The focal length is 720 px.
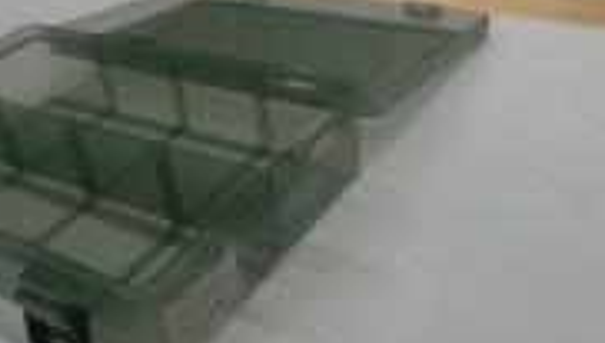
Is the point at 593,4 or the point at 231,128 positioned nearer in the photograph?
the point at 231,128

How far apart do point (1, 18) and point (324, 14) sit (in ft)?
0.786

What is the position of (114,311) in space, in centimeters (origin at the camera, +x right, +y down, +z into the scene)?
(-5.6, 4.2, 21.1)

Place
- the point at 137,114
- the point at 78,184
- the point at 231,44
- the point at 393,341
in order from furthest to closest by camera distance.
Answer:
the point at 231,44
the point at 137,114
the point at 78,184
the point at 393,341

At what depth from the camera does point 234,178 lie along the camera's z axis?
10.01 inches

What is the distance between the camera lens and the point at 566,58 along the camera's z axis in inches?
14.42

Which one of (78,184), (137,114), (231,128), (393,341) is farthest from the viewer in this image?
(137,114)

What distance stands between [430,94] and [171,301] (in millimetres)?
192

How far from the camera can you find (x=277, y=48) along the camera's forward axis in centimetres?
41.0

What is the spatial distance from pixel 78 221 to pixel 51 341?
0.250 feet

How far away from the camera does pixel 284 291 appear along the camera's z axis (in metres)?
0.252

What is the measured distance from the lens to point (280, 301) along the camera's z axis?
24.8cm

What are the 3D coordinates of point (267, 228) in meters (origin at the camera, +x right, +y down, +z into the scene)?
(-0.012, 0.020, 0.245)

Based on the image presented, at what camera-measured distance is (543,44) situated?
1.251ft

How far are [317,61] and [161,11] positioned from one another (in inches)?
4.93

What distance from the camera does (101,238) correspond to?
0.933 ft

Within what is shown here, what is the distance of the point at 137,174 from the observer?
0.283 meters

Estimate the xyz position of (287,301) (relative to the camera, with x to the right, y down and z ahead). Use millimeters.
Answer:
(-5, 45, 247)

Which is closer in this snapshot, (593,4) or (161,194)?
(161,194)

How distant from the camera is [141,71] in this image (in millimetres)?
351

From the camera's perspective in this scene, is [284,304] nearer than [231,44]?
Yes

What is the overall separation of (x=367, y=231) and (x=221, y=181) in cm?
5.9

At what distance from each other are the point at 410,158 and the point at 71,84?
0.189 m
